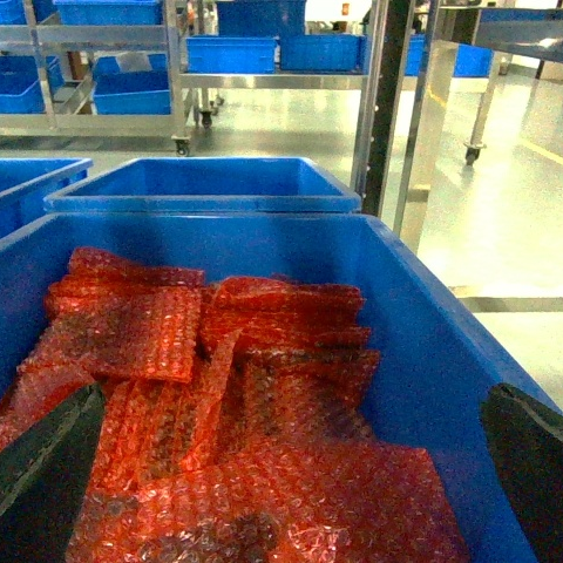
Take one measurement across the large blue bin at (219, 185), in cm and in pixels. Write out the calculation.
Actual size ≈ 35.2 cm
Opposite edges: (72, 185), (344, 185)
Apparent size = 344 - 72 = 272 px
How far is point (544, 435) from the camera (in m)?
0.08
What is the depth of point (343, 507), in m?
0.23
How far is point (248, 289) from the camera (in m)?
0.42
